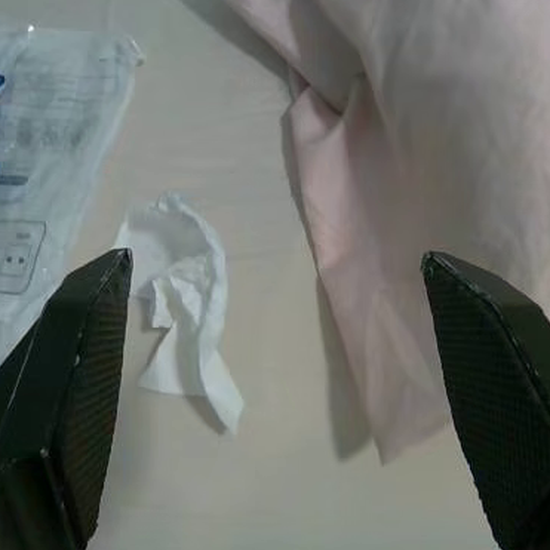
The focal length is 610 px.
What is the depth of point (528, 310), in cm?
8.6
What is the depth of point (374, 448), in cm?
32.3
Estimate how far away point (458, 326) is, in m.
0.098
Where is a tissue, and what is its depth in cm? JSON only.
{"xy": [183, 309], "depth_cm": 33.9}
